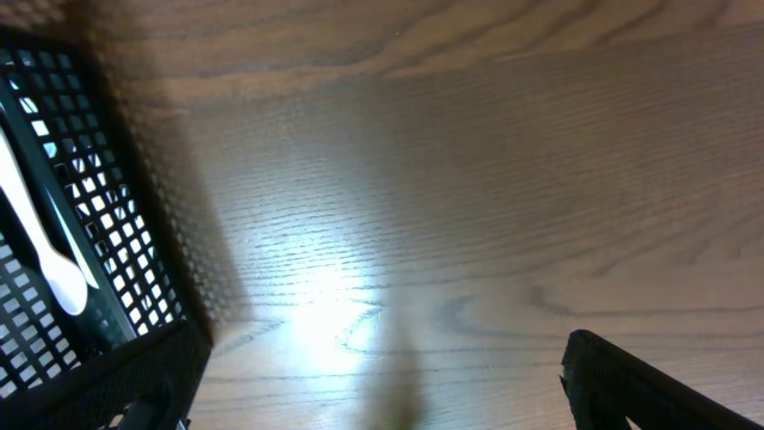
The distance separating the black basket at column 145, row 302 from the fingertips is 0.231 m.
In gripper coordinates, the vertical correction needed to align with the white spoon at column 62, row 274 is 0.096 m down.
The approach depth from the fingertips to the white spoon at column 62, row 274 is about 0.179 m.
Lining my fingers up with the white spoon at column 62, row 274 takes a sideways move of 0.248 m to the left.
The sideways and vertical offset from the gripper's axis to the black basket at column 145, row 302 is 0.159 m to the left and 0.092 m down.
